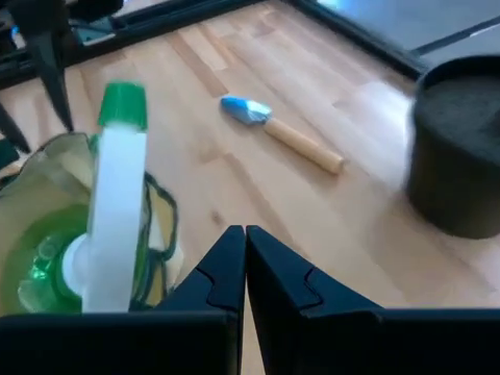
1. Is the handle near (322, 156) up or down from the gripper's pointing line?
To aim directly at the handle near (322, 156), the end effector must shift, in its own frame, down.
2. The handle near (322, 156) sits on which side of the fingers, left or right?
Easy: right.
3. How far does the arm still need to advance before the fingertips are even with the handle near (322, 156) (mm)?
Approximately 215 millimetres.
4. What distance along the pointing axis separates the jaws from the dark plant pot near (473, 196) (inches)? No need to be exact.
Around 4 inches to go.
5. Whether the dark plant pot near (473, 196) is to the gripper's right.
yes
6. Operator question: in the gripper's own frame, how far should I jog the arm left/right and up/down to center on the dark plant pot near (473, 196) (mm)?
Move the gripper 155 millimetres to the right and 28 millimetres down.
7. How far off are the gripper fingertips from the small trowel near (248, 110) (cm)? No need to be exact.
Close to 29 centimetres.
